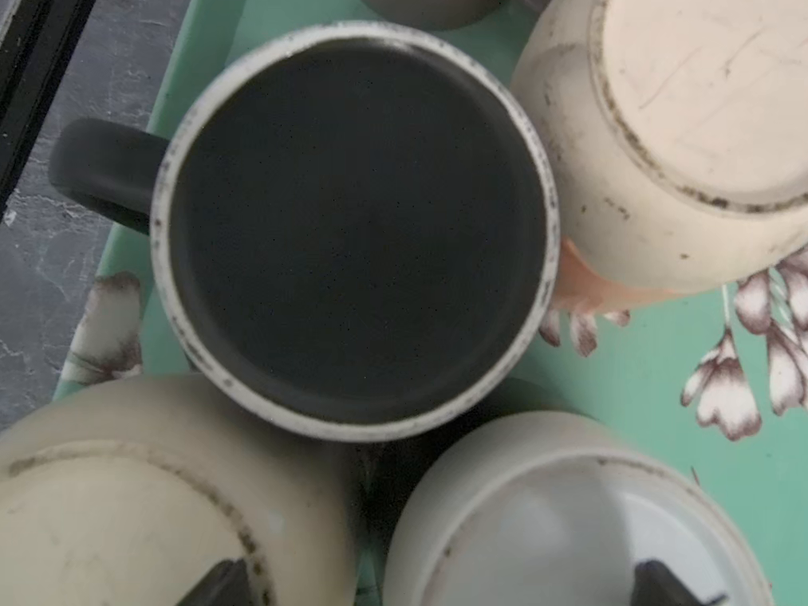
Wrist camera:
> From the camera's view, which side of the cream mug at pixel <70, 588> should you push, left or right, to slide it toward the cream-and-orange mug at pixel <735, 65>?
left
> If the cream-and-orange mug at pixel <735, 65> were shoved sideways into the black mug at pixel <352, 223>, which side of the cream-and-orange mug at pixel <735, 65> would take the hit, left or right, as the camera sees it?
left
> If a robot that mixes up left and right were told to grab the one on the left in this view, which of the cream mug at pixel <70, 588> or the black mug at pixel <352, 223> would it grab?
the black mug
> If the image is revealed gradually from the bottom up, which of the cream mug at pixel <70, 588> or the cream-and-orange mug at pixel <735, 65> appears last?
the cream-and-orange mug
